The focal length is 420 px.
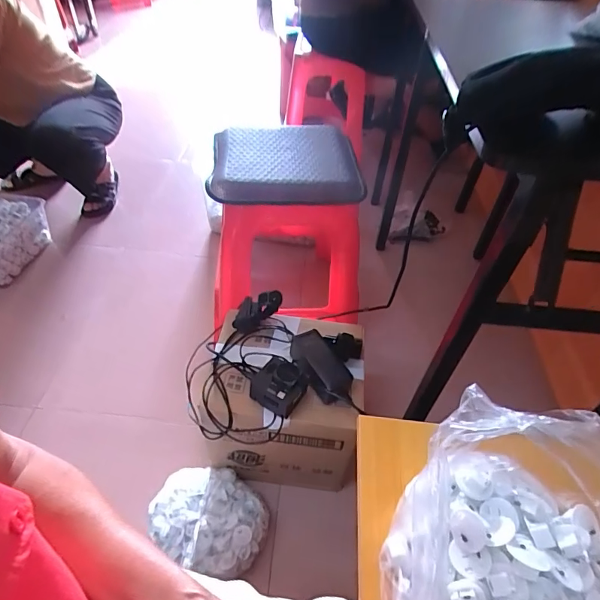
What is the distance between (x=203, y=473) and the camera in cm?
84.6

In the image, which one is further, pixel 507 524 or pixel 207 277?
pixel 207 277

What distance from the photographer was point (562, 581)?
33.0cm

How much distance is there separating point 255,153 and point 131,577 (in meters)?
0.836

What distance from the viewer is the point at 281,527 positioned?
0.916 metres

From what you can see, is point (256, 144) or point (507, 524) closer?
point (507, 524)

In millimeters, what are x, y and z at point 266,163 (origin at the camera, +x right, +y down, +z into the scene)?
(-73, -299, 921)

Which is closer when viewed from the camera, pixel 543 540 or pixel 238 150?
pixel 543 540

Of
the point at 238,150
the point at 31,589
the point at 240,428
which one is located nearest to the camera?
the point at 31,589

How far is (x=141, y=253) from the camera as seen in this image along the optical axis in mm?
1450

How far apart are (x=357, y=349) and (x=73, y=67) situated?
1.339 meters

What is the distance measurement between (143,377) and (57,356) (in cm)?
29.5

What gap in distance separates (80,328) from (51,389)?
21.5cm

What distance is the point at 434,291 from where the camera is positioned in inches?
53.66

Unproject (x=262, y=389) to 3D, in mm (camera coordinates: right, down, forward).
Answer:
(-64, 150, 703)

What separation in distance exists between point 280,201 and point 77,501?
2.170 ft

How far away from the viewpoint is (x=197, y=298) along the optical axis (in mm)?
1460

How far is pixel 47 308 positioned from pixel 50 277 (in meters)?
0.115

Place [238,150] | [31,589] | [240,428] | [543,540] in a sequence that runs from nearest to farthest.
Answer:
[31,589], [543,540], [240,428], [238,150]

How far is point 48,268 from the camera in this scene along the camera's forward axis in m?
1.510

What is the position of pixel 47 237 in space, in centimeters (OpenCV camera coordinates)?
(-85.7, -21.1, 142.6)

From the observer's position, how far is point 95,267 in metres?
1.481

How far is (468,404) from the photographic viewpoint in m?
0.315
